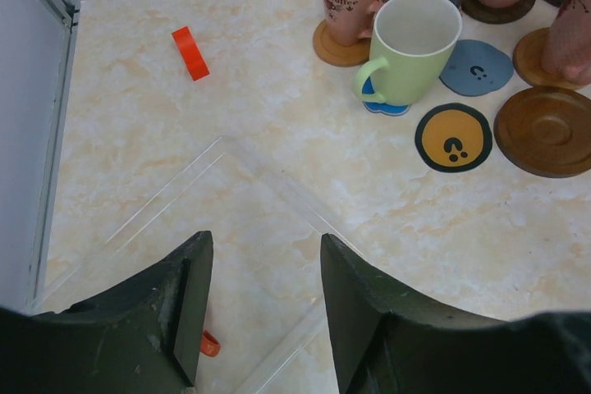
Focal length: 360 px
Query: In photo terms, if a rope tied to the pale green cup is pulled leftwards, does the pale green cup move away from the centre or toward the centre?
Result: toward the centre
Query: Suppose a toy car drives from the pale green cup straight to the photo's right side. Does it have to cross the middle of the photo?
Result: no
